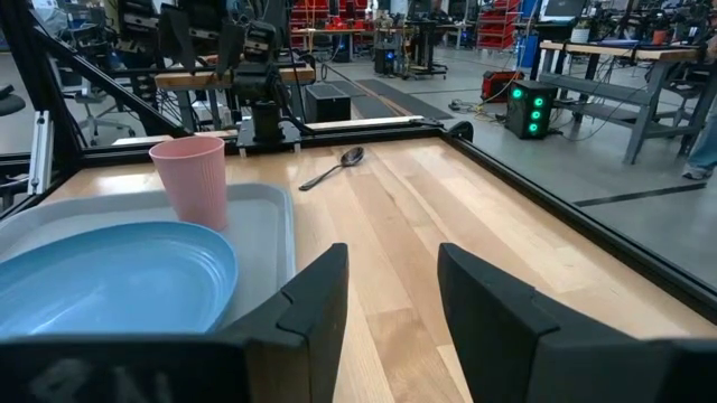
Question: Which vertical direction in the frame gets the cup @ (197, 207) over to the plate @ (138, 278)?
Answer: down

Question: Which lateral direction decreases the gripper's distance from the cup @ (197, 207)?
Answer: left

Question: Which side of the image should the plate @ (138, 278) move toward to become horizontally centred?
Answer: right

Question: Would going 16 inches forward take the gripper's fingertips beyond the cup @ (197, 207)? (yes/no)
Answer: Yes

